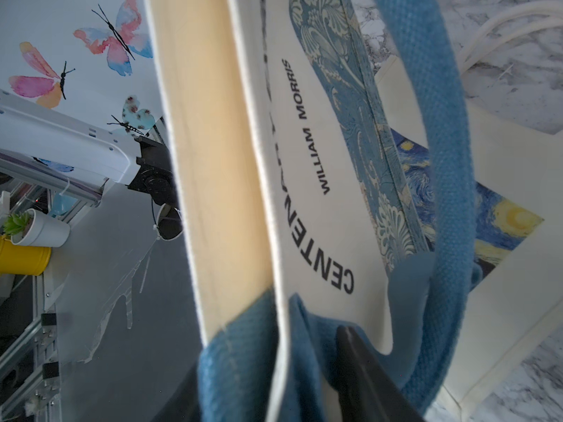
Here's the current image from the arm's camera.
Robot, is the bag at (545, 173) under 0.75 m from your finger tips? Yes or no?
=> yes
